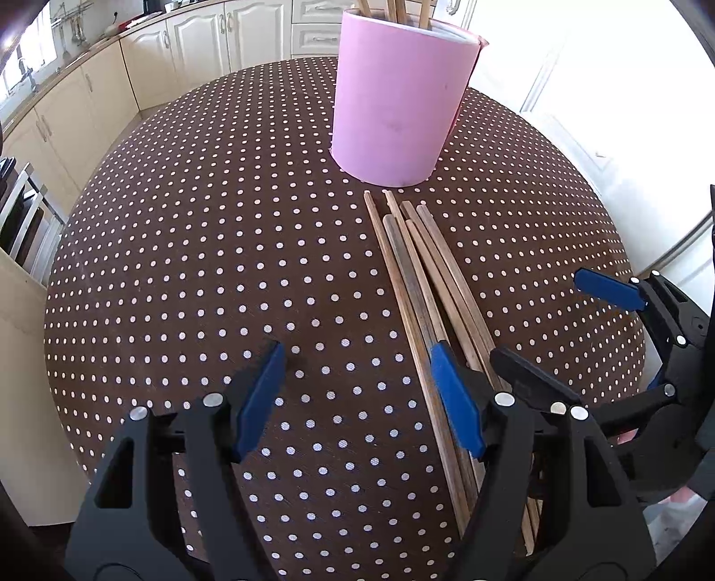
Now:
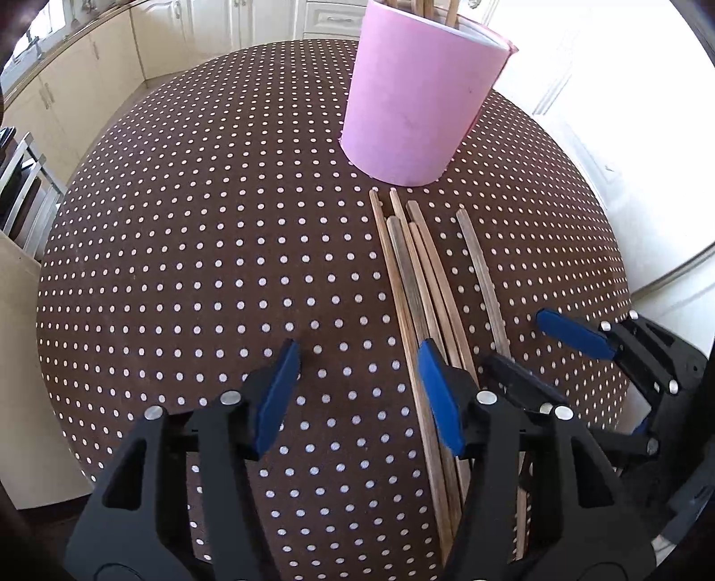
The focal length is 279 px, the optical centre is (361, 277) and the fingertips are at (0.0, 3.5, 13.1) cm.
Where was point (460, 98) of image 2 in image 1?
[437, 95]
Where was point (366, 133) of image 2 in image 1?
[354, 140]
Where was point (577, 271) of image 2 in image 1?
[577, 255]
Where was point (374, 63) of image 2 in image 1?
[354, 72]
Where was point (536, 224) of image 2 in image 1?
[530, 213]
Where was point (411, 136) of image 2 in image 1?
[397, 137]
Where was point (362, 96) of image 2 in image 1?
[346, 105]
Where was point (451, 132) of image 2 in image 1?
[435, 130]
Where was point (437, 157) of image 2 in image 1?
[424, 156]
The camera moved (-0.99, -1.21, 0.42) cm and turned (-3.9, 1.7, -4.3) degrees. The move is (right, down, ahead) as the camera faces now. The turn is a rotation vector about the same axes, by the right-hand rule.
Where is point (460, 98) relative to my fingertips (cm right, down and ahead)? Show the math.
Same point in image 1: (437, 95)
Lens distortion: large, but it mostly cancels out here
Without the rotation = (437, 95) rotated by (3.9, -1.7, 4.3) degrees = (446, 75)
Shift in y = 75 - 98 = -23 px
Pixels from centre = 75 - 277 = -202 px
Depth = (focal length · move down - pixels from centre · move ahead) / shift = (279 · (-1.21) - (-202) · 0.42) / (-23) = (-337.59 - (-84.84)) / (-23) = -252.75 / (-23) = 11.0 cm
Right of the camera ≈ 4.9 cm
Down from the camera ≈ -8.8 cm
From the fingertips = (right, down, depth) - fingertips = (4.9, -8.8, 11.0) - (0.0, 3.5, 13.1) = (4.9, -12.3, -2.1) cm
Is that point where the fingertips would close? no
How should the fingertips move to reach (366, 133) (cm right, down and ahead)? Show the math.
Same point in image 1: (354, 140)
Lens distortion: large, but it mostly cancels out here
Without the rotation = (354, 140) rotated by (3.9, -1.7, 4.3) degrees = (357, 115)
Shift in y = 115 - 133 = -18 px
Pixels from centre = 115 - 277 = -162 px
Depth = (focal length · move down - pixels from centre · move ahead) / shift = (279 · (-1.21) - (-162) · 0.42) / (-18) = (-337.59 - (-68.04)) / (-18) = -269.55 / (-18) = 15.0 cm
Right of the camera ≈ 0.3 cm
Down from the camera ≈ -8.6 cm
From the fingertips = (right, down, depth) - fingertips = (0.3, -8.6, 15.0) - (0.0, 3.5, 13.1) = (0.3, -12.1, 1.9) cm
Is that point where the fingertips would close? no
